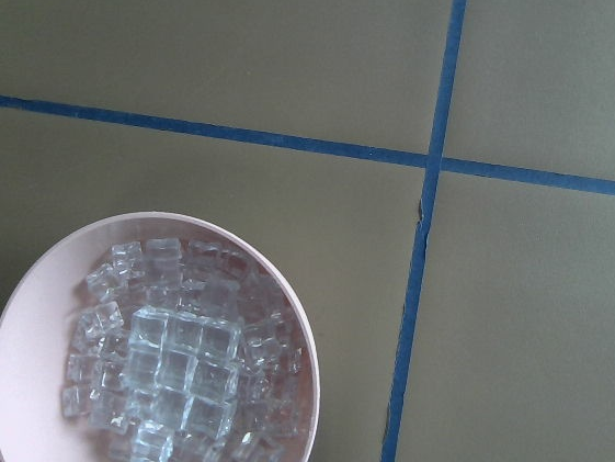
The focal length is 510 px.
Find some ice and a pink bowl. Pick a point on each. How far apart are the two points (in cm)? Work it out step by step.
Ice: pixel (73, 396), depth ≈ 34.4 cm
Pink bowl: pixel (37, 319), depth ≈ 32.6 cm
Offset across the image ≈ 5.8 cm
Depth offset = 34.4 - 32.6 = 1.8 cm
Distance = sqrt(offset across the image^2 + depth offset^2) = sqrt(5.8^2 + 1.8^2) = 6.1 cm
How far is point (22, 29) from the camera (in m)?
0.423
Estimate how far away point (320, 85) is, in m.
0.391
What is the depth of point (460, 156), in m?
0.376
